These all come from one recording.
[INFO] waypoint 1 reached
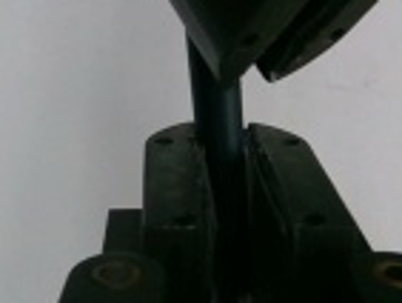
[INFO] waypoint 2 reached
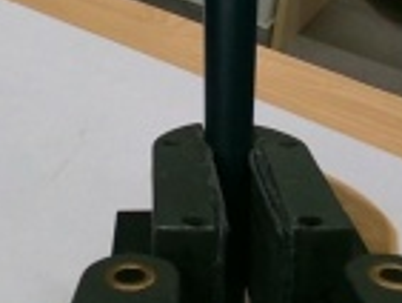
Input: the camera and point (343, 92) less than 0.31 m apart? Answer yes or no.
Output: no
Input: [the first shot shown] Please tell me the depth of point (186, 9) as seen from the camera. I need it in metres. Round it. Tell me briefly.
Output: About 0.08 m from the camera.
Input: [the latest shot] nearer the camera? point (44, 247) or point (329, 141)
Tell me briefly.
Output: Point (44, 247) is closer to the camera.
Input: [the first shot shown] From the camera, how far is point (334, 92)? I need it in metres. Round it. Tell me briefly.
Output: Around 0.37 m.
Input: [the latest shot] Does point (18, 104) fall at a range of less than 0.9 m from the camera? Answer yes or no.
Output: yes
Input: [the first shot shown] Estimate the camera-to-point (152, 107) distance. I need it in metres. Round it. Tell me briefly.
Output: Its depth is about 0.26 m.
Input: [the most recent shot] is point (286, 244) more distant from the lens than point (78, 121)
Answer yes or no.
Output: no
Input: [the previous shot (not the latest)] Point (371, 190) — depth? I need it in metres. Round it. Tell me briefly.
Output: 0.38 m from the camera.
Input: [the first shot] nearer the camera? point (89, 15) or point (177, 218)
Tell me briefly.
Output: Point (177, 218) is nearer the lens.
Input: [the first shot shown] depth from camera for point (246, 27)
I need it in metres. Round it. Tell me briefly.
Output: The camera is 0.07 m from point (246, 27).
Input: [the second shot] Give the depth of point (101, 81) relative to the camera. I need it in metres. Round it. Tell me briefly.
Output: Around 0.41 m.
